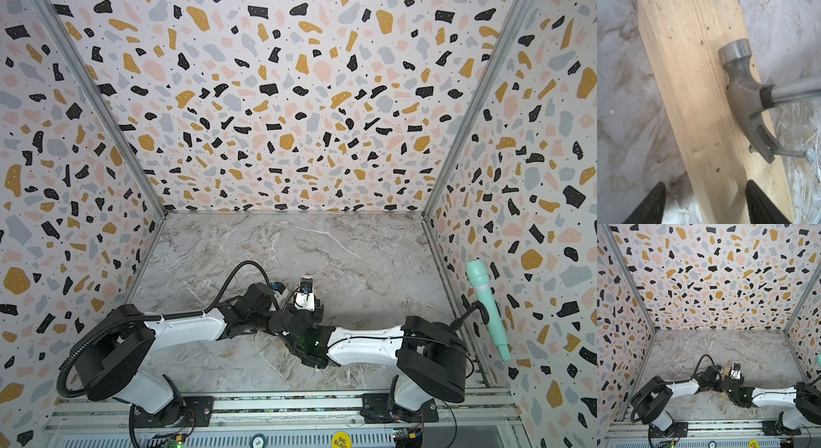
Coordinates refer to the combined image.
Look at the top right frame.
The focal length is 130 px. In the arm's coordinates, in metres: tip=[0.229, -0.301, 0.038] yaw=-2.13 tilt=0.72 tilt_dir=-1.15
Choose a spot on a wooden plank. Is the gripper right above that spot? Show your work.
Wooden plank: at (698, 97)
Spot straight below the gripper: (705, 187)
Gap right in the picture ≈ -0.011 m
Gap up in the picture ≈ 0.061 m
Picture right, in the arm's axes = (cos(yaw), sin(yaw)) = (cos(-2.13), sin(-2.13)) = (-0.531, -0.848)
Picture up, in the arm's axes = (-sin(yaw), cos(yaw)) = (0.848, -0.531)
Move = gap right * picture right + gap up * picture up = -0.011 * (-0.531, -0.848) + 0.061 * (0.848, -0.531) = (0.058, -0.023) m
Target = tip + move = (0.229, -0.301) + (0.058, -0.023) = (0.287, -0.324) m
Length of the move = sqrt(0.058^2 + (-0.023)^2) = 0.062 m
Lined up (within 0.02 m)? 0.062 >= 0.02, so no
